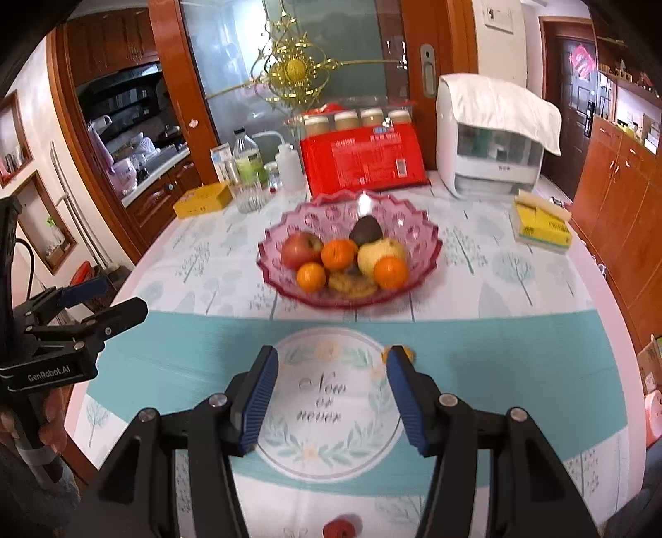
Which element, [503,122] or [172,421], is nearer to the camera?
[172,421]

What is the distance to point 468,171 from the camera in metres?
0.448

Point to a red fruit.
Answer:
[339,529]

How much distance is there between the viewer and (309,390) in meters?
0.291

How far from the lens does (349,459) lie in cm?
22.9

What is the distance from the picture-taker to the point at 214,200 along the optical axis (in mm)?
625

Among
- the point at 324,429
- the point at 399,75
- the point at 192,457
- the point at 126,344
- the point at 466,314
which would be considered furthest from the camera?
the point at 399,75

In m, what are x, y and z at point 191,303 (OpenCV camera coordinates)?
(-0.262, 0.036, 0.420)

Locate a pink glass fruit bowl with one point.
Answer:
(422,232)

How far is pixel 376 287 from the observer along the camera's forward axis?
327 mm

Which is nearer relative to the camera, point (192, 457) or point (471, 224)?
point (192, 457)

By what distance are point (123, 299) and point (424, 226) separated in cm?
68.4

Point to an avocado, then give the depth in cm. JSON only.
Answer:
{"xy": [366, 231], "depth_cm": 39.9}

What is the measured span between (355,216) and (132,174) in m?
1.500

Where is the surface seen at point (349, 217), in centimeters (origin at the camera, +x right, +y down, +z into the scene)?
(3.4, -12.7, 46.4)

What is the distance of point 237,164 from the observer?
0.620m

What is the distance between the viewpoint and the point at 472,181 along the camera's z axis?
1.573ft

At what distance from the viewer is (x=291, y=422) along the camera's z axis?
0.266 metres

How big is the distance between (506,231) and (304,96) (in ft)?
2.021

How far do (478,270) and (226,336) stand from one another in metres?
0.426
